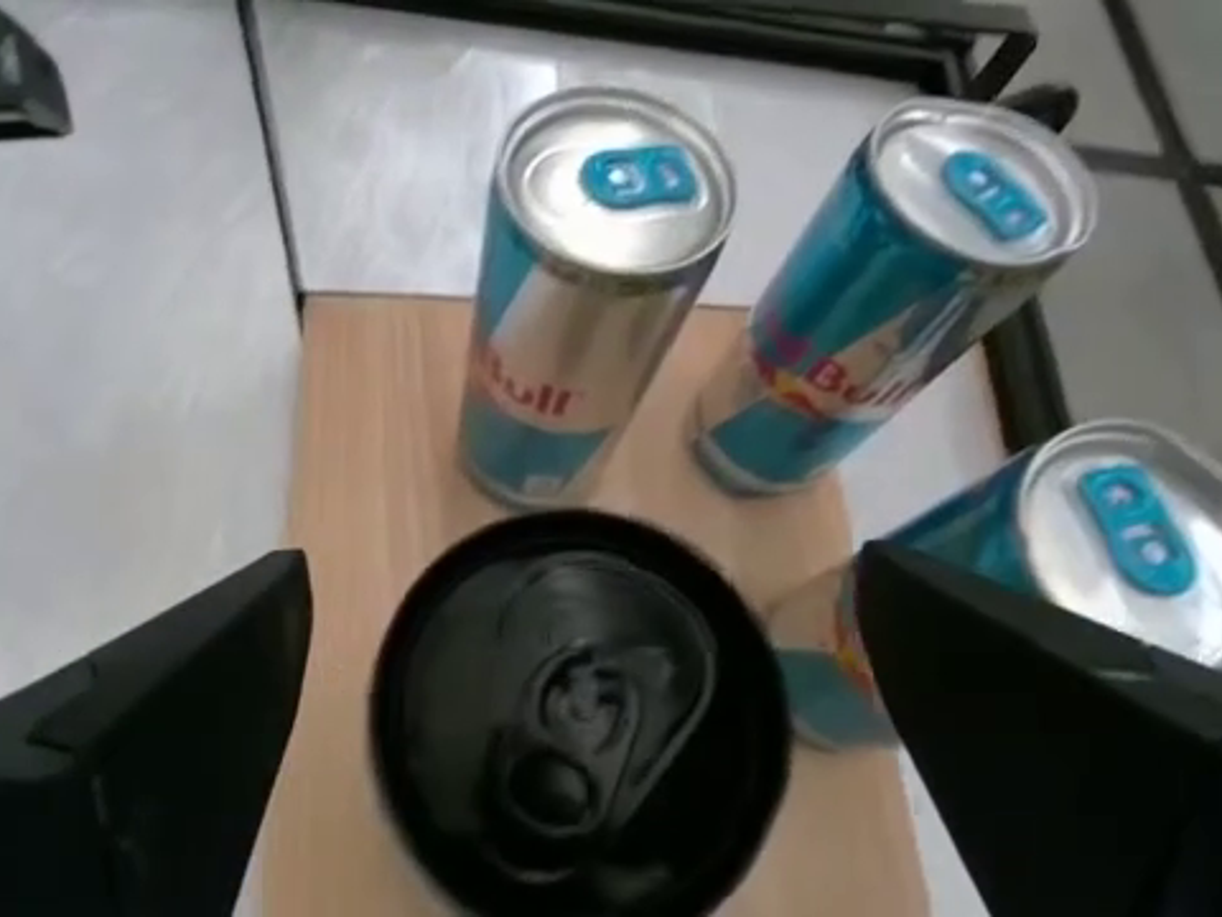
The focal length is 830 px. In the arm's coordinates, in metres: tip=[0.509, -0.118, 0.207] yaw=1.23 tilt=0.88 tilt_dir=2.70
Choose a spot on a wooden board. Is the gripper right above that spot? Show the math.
Wooden board: pixel (385, 500)
Going straight down, the gripper lands at: (468, 799)
Offset right in the image: about -0.033 m
Offset up in the image: about 0.088 m
Image right, in the arm's axes = (cos(yaw), sin(yaw)) = (cos(1.23), sin(1.23)) = (0.334, 0.942)
Image up, in the arm's axes = (-sin(yaw), cos(yaw)) = (-0.942, 0.334)
Move = offset right * image right + offset up * image up = -0.033 * (0.334, 0.942) + 0.088 * (-0.942, 0.334) = (-0.094, -0.002) m
Goal = tip + move = (0.509, -0.118) + (-0.094, -0.002) = (0.415, -0.120) m
Length of the move = sqrt((-0.094)^2 + (-0.002)^2) = 0.094 m
Lined up (within 0.02 m)? 0.094 >= 0.02, so no
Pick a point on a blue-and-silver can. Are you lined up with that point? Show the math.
Blue-and-silver can: pixel (1113, 523)
Going straight down, the gripper lands at: (468, 799)
Offset right in the image: about 0.105 m
Offset up in the image: about 0.027 m
Image right, in the arm's axes = (cos(yaw), sin(yaw)) = (cos(1.23), sin(1.23)) = (0.334, 0.942)
Image up, in the arm's axes = (-sin(yaw), cos(yaw)) = (-0.942, 0.334)
Move = offset right * image right + offset up * image up = 0.105 * (0.334, 0.942) + 0.027 * (-0.942, 0.334) = (0.010, 0.108) m
Goal = tip + move = (0.509, -0.118) + (0.010, 0.108) = (0.519, -0.010) m
Length of the move = sqrt(0.010^2 + 0.108^2) = 0.108 m
Lined up (within 0.02 m)? 0.108 >= 0.02, so no
